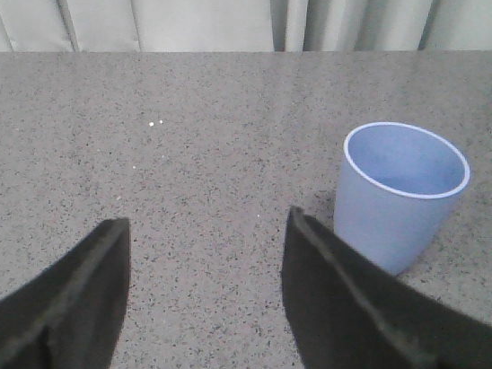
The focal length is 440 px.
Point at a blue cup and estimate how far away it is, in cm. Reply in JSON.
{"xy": [403, 180], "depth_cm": 34.4}
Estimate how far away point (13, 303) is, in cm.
7.5
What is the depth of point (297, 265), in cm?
10.8
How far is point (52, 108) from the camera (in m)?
0.521
